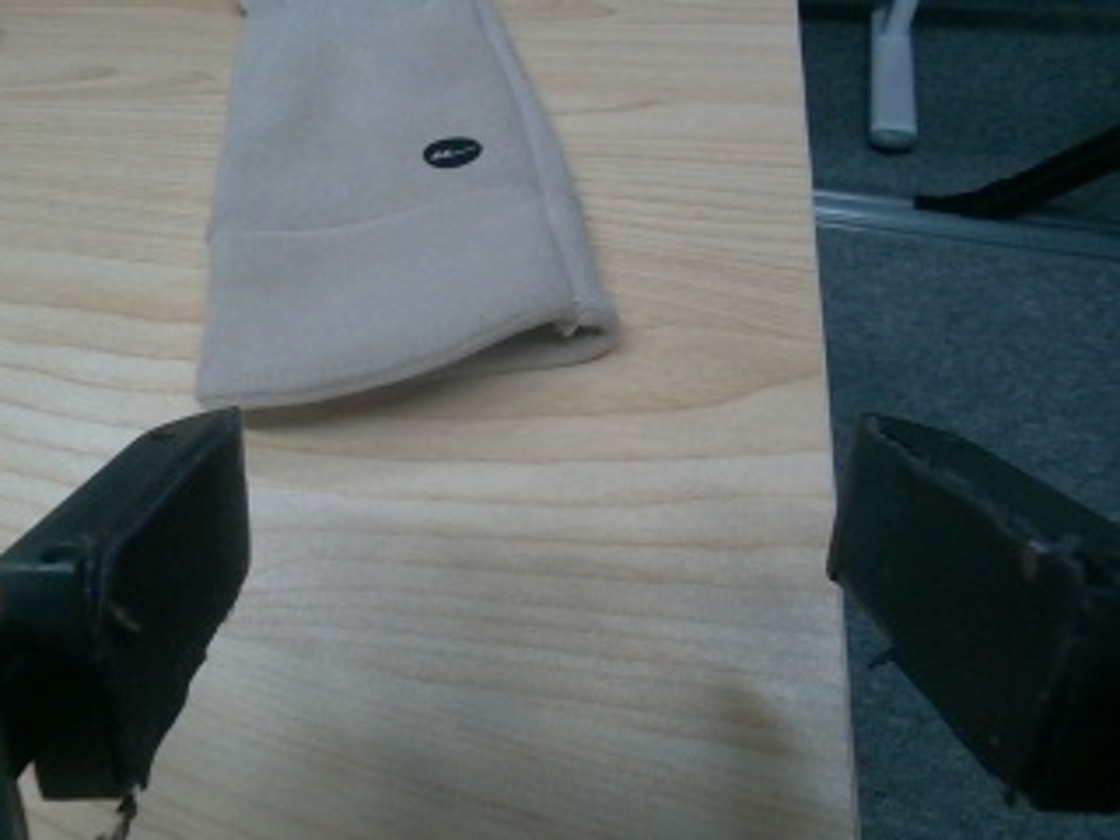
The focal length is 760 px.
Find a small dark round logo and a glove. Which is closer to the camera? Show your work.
Small dark round logo: pixel (453, 152), depth: about 19.0 cm
Glove: pixel (400, 264), depth: about 16.4 cm
Comparison: 16.4 < 19.0
Closer: glove
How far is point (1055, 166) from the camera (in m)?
1.024
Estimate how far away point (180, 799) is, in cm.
10.9
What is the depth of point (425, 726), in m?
0.114
